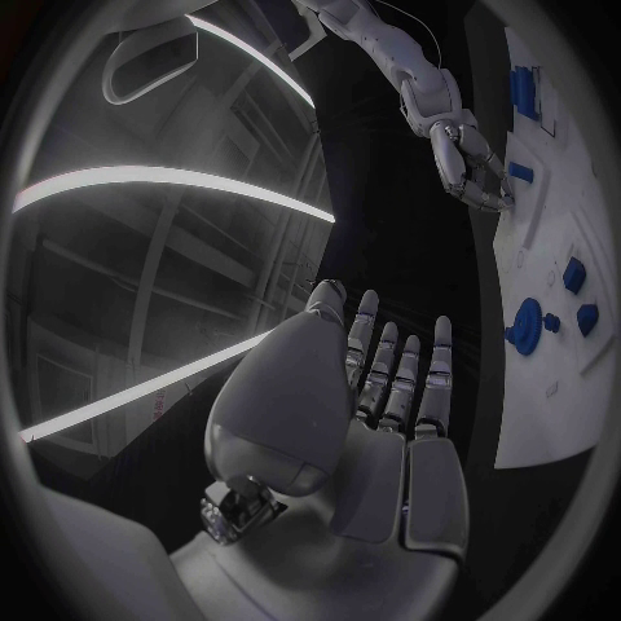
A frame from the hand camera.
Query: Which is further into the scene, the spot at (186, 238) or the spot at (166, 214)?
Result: spot at (186, 238)
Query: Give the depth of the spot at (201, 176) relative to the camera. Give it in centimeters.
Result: 111
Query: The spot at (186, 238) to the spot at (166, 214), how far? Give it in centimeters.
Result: 36
